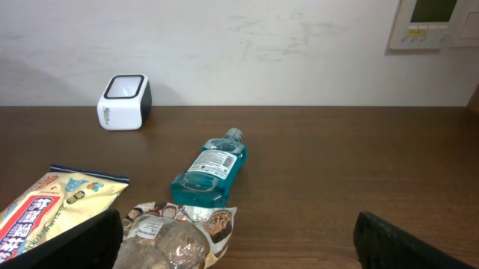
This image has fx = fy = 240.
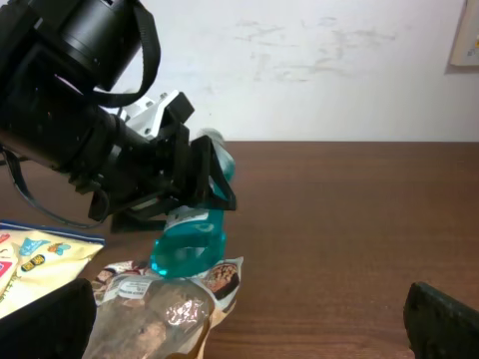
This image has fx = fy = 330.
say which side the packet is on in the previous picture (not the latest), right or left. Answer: Left
